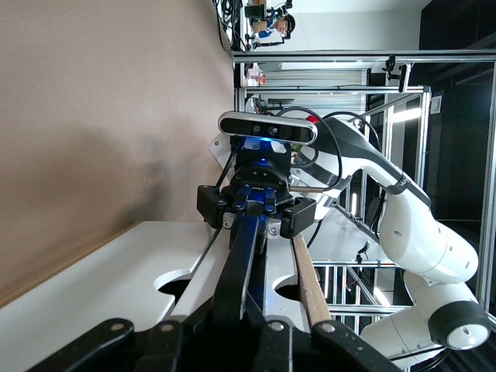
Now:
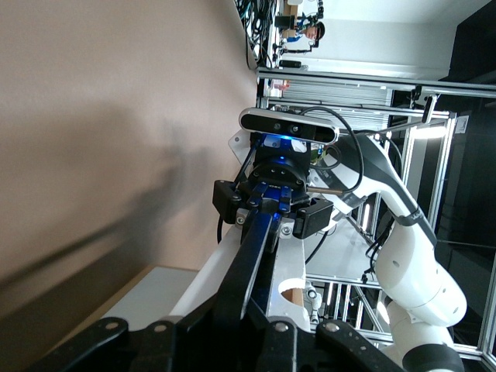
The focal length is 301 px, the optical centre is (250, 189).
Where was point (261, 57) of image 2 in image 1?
[235, 40]
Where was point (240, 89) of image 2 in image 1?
[217, 71]
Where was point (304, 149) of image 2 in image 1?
moved
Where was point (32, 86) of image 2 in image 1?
out of view
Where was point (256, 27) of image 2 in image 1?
[227, 8]
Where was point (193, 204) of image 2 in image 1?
[178, 171]
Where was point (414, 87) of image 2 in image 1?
[388, 57]
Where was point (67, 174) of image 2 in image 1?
[33, 88]
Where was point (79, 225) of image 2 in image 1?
[53, 151]
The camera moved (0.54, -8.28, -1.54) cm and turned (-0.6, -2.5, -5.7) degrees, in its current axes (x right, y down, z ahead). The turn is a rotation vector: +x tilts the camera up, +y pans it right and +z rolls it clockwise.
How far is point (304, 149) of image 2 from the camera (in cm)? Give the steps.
In image 1: it moved, so can't triangulate
Depth by eye ≈ 32.7 cm
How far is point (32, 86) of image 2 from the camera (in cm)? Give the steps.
In image 1: out of view, so can't triangulate
Depth by eye ≈ 20.7 cm
